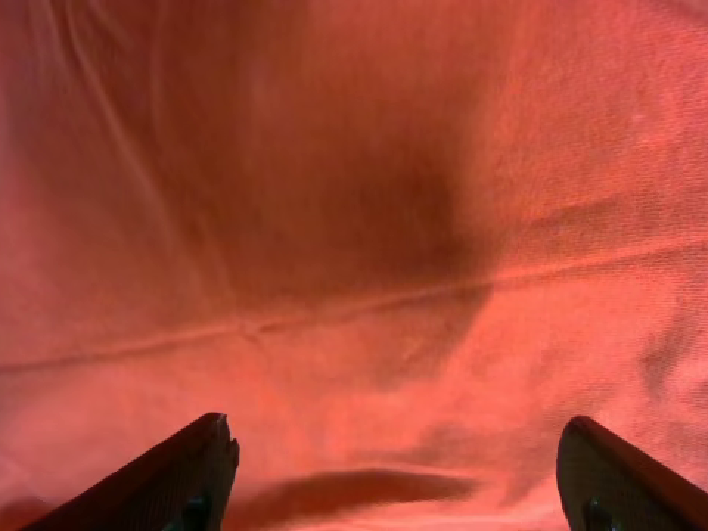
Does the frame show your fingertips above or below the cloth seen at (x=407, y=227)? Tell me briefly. In the frame, the fingertips are below the cloth seen at (x=407, y=227).
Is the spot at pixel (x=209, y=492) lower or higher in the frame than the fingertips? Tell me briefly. The spot at pixel (x=209, y=492) is lower in the frame.
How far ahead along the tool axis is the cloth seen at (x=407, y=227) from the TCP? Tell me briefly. Still 53 millimeters.
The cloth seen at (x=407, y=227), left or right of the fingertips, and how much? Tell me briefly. Roughly 3 millimeters to the right.
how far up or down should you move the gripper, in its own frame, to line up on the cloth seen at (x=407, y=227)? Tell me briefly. Should be 25 millimeters up.
